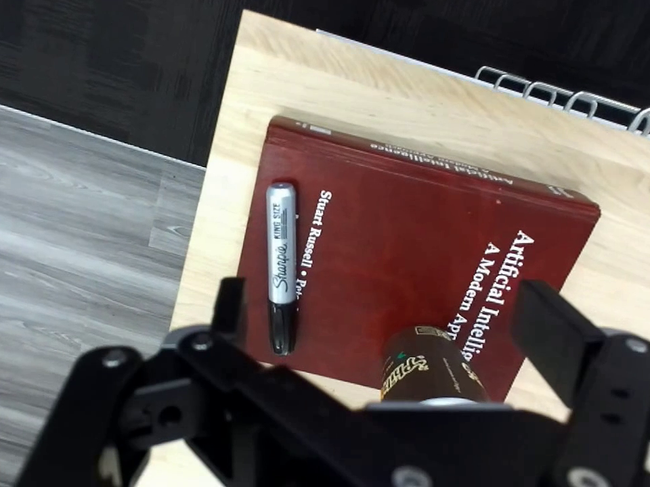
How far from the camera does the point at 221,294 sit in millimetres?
139

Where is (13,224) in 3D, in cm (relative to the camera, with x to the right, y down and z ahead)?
(-89.0, -5.3, 135.7)

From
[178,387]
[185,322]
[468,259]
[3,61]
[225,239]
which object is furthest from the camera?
[3,61]

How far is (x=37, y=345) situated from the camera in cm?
152.3

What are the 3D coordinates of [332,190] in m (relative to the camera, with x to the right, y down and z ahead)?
(0.005, -0.038, 0.359)

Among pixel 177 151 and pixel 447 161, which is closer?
pixel 447 161

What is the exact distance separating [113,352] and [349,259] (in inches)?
11.18

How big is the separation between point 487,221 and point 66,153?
1.230m

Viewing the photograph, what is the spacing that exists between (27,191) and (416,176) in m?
1.311

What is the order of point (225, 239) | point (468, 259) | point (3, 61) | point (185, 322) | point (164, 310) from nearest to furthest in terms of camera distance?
point (468, 259) → point (225, 239) → point (185, 322) → point (3, 61) → point (164, 310)

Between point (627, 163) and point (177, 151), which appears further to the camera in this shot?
point (177, 151)

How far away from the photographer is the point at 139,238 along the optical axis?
1369mm

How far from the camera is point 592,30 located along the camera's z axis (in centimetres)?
117.6

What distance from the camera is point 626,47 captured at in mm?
1190

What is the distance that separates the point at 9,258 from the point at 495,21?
1442 millimetres

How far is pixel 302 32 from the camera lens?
0.355m

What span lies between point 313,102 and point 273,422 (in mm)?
319

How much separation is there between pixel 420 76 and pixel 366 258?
0.138 m

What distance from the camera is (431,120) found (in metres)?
0.377

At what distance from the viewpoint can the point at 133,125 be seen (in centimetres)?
124.2

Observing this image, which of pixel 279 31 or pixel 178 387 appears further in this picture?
pixel 279 31

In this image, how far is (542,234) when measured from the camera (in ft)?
1.212

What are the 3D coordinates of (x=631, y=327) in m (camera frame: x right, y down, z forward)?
(0.259, 0.072, 0.443)
